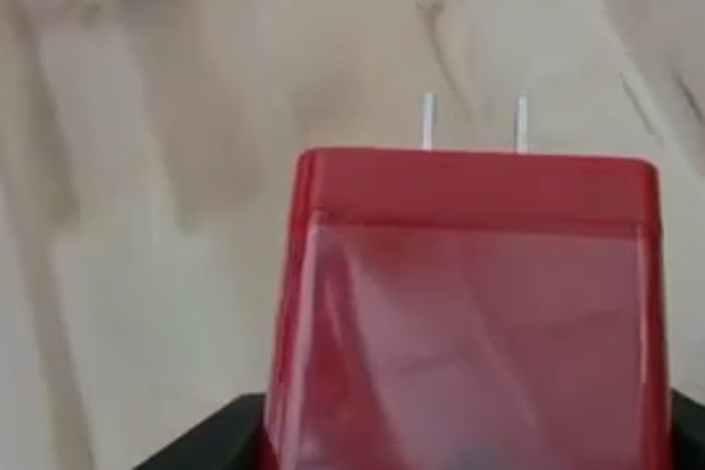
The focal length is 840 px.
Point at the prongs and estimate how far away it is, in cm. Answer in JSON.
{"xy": [427, 127], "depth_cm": 22.5}
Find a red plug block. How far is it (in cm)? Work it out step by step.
Location: (468, 362)
Edge pixels: (272, 384), (669, 405)
Size in the image = sqrt((669 - 272)^2 + (405 - 384)^2) = 398 px
Actual size ≈ 4.3 cm
Distance = focal length * actual size / size in the image = 840 * 4.3 / 398 = 9.1 cm
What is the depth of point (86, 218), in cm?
25.5
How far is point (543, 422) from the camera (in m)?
0.088
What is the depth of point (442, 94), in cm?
23.4
